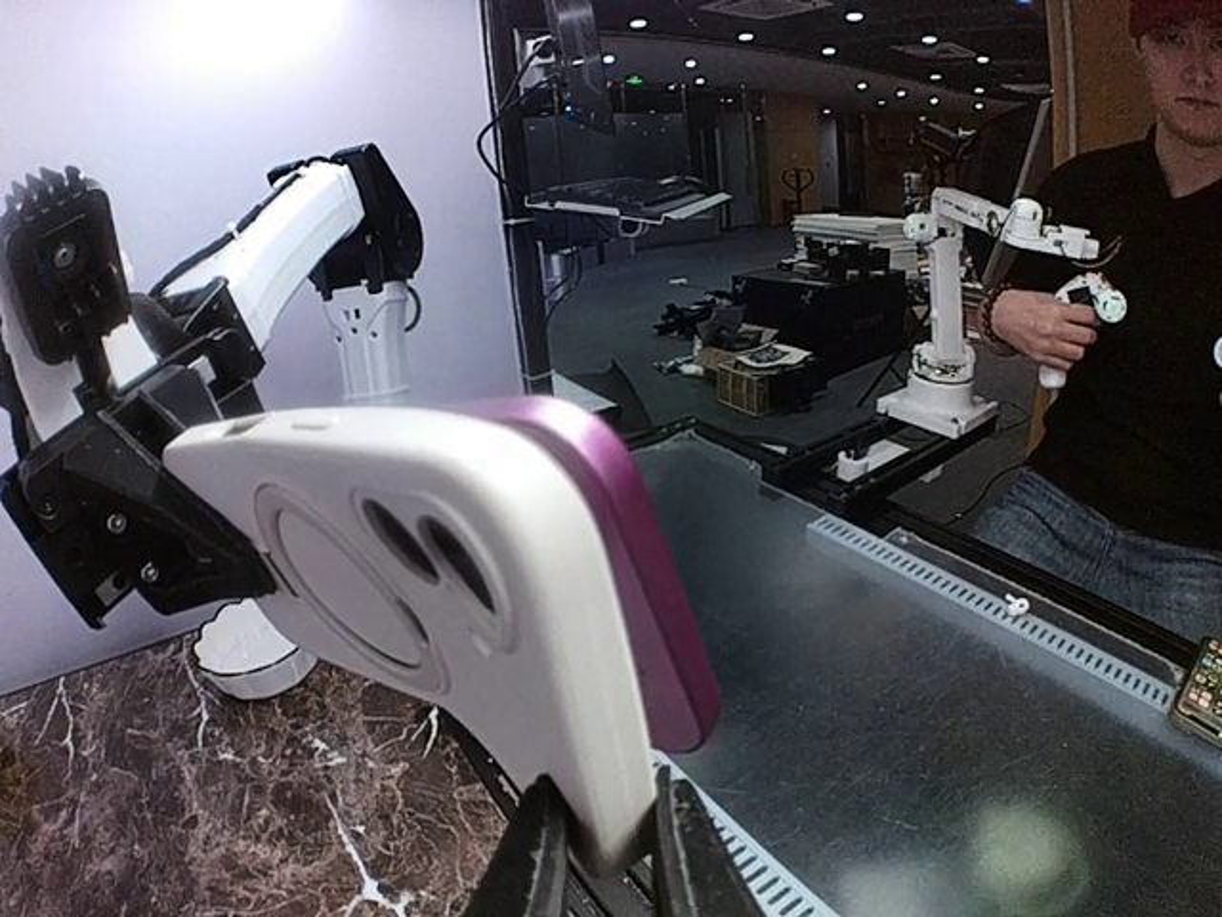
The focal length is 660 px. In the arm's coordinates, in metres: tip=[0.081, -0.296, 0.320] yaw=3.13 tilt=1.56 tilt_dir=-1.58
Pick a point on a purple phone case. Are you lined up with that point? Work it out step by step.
Purple phone case: at (680, 692)
Going straight down, the gripper lands at: (611, 807)
Offset right in the picture: about 0.013 m
Offset up in the picture: about 0.009 m
Picture right, in the arm's axes = (cos(yaw), sin(yaw)) = (cos(3.13), sin(3.13)) = (-1.000, 0.012)
Picture up, in the arm's axes = (-sin(yaw), cos(yaw)) = (-0.012, -1.000)
Move = offset right * picture right + offset up * picture up = 0.013 * (-1.000, 0.012) + 0.009 * (-0.012, -1.000) = (-0.013, -0.009) m
Target = tip + move = (0.081, -0.296) + (-0.013, -0.009) = (0.068, -0.305) m
Distance to move = sqrt((-0.013)^2 + (-0.009)^2) = 0.016 m
Lined up (within 0.02 m)? 0.016 < 0.02, so yes
